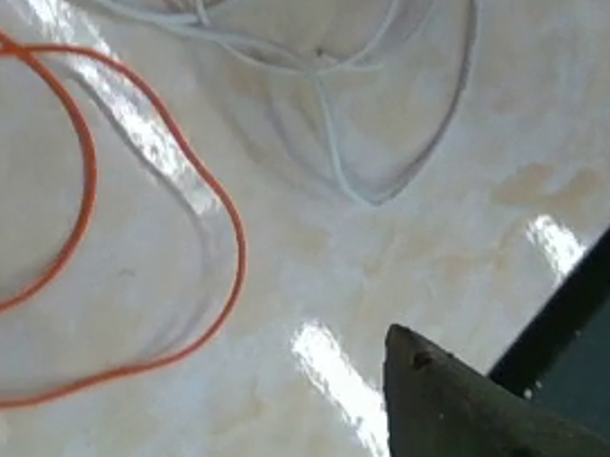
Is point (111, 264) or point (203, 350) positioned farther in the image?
point (203, 350)

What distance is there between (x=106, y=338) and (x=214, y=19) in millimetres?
88

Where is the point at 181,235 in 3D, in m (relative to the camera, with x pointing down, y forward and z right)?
(0.002, 0.234, -0.033)

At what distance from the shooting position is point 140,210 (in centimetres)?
22.5

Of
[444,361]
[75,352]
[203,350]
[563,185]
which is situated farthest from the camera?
[563,185]

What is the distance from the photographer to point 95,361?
0.736ft

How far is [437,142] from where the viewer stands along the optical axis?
283 millimetres

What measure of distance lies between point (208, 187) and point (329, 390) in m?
0.08

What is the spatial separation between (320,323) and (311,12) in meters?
0.09

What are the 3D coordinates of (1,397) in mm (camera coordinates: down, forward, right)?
(42, 210, -76)

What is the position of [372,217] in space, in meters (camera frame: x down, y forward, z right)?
(-0.003, 0.272, 0.019)

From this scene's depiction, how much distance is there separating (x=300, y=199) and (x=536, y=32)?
10.4 centimetres

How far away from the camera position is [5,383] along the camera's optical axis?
0.21m

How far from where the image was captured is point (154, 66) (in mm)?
221

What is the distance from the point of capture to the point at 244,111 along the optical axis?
239 mm

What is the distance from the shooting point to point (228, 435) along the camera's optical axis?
254 millimetres

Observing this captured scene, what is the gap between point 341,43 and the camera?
25.4cm

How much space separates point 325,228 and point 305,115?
0.112 feet

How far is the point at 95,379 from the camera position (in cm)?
22.5

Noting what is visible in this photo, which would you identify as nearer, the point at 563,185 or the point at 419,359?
the point at 419,359

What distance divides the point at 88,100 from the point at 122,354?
6.7cm

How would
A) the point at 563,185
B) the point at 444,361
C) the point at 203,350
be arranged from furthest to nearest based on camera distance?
the point at 563,185, the point at 203,350, the point at 444,361

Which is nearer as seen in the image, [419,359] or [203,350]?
[419,359]
